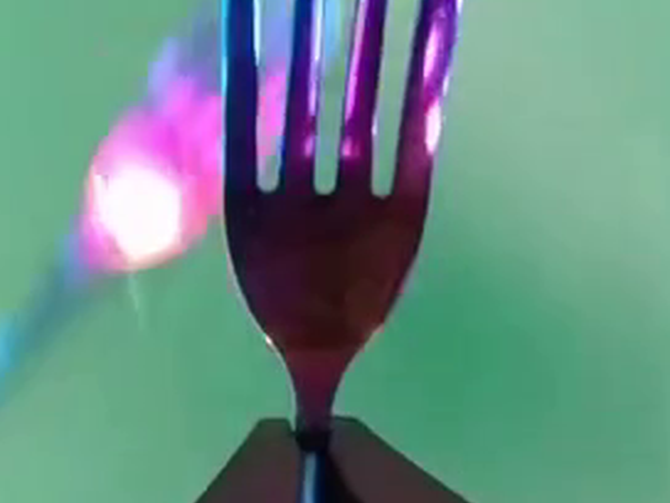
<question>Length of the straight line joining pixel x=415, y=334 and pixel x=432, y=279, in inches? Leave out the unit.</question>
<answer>0.4</answer>
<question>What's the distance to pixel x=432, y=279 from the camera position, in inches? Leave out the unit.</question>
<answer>6.1</answer>
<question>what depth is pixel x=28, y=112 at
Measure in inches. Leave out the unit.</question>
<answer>6.3</answer>
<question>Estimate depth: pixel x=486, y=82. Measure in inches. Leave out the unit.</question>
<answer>6.0</answer>
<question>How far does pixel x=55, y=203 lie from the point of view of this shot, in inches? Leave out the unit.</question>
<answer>6.3</answer>
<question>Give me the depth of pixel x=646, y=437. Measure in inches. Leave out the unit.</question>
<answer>5.9</answer>
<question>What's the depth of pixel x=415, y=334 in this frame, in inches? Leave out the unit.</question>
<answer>6.1</answer>
